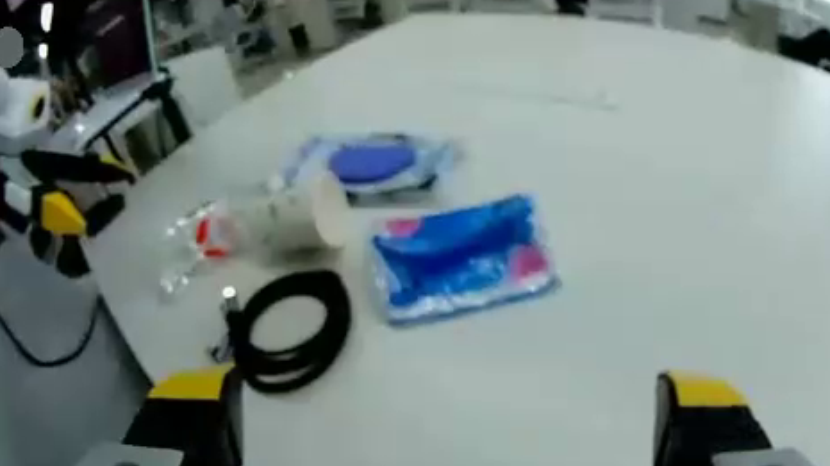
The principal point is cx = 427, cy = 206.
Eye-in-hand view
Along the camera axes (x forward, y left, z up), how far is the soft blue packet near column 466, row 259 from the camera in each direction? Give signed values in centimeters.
[28.6, -1.8, -3.8]

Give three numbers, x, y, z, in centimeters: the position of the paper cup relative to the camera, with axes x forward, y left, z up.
[29.2, 11.5, -0.8]

